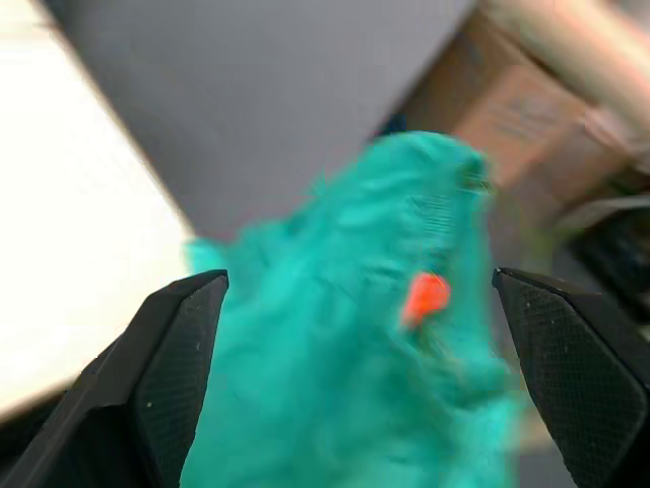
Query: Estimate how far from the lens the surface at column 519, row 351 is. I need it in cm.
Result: About 9.9cm.
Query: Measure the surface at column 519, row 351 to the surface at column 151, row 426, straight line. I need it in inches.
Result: Approximately 3.3in.
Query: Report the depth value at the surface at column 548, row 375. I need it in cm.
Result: The depth is 8.4cm.
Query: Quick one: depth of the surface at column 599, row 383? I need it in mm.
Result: Depth: 68mm.
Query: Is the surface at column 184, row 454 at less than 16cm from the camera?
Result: yes
